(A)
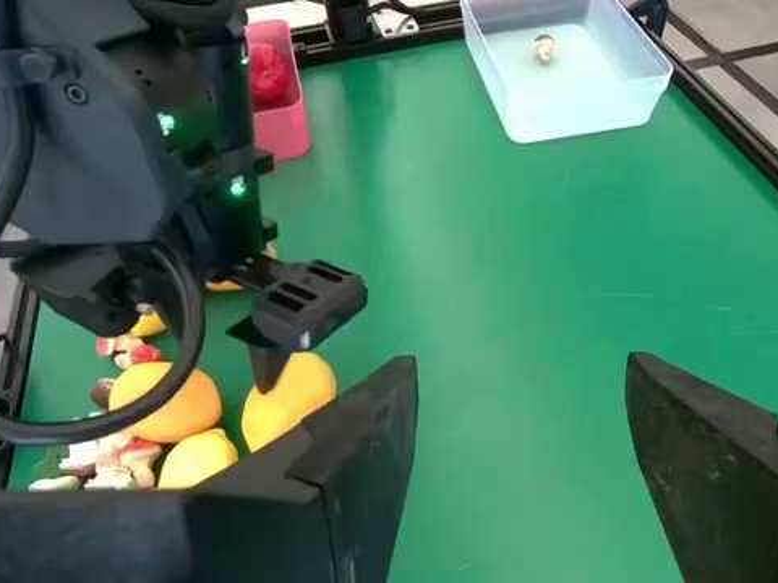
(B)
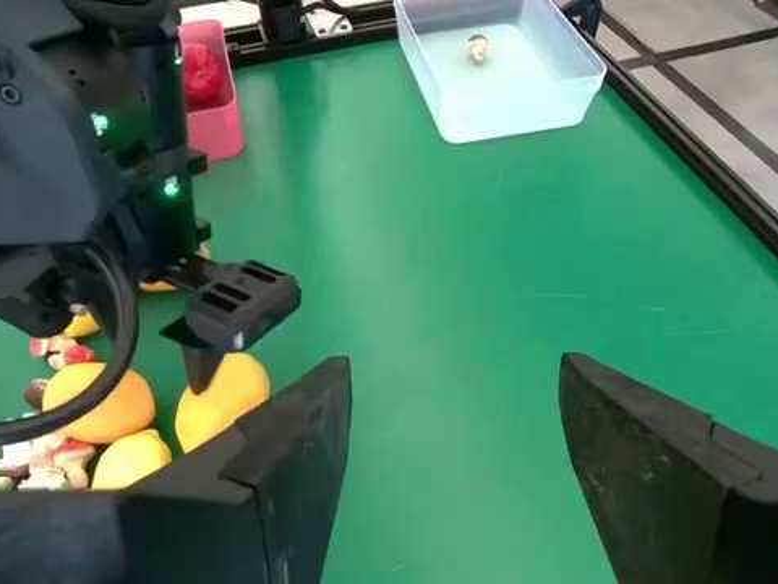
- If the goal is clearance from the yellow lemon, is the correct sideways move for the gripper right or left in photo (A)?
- right
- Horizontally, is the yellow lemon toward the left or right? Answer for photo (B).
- left
